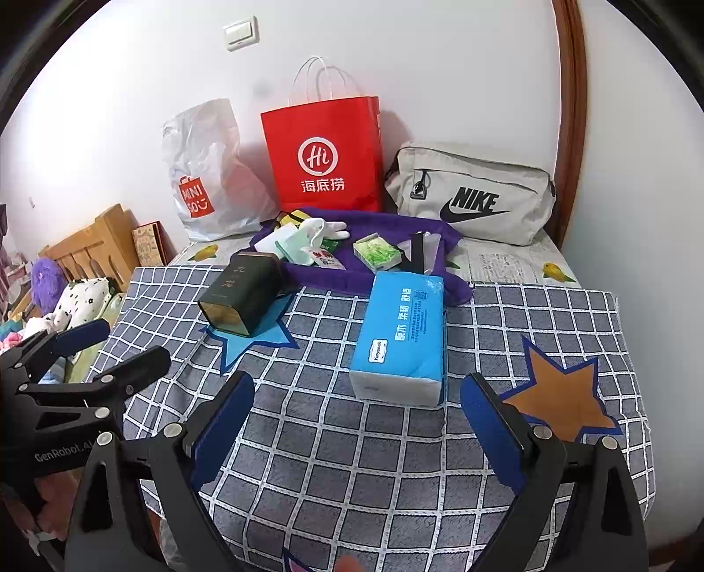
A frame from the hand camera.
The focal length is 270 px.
Query: Let me check the distance from pixel 295,493 to pixel 189,382.
(1) 0.206 metres
(2) 1.006 metres
(3) 0.350 metres
(4) 0.593 metres
Result: 1
Query: Would you say pixel 189,382 is behind pixel 487,109, depth-wise, from the camera's view?
(1) Yes
(2) No
Result: 2
Query: How much distance lies between pixel 486,353 and pixel 285,430, point to point?
(1) 0.252 metres
(2) 1.138 metres
(3) 0.536 metres
Result: 1
Query: How far does pixel 440,498 lie from the point of view of this shot?
(1) 0.180 metres
(2) 0.045 metres
(3) 0.022 metres
(4) 0.090 metres
Result: 1
Query: Work out which of pixel 375,143 and pixel 295,493 is closer to the camera.
(1) pixel 375,143
(2) pixel 295,493
Result: 2
